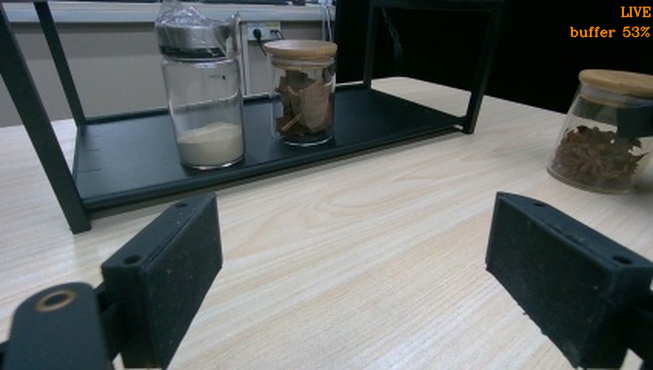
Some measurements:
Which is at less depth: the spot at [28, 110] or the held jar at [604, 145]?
spot at [28, 110]
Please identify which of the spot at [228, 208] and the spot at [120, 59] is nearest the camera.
spot at [228, 208]
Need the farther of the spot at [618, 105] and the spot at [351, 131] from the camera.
spot at [351, 131]
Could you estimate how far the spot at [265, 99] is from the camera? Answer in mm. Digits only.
456
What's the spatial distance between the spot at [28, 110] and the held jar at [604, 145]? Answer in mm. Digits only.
384
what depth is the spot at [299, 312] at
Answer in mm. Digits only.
162
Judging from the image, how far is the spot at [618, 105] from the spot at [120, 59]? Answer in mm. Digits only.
1603
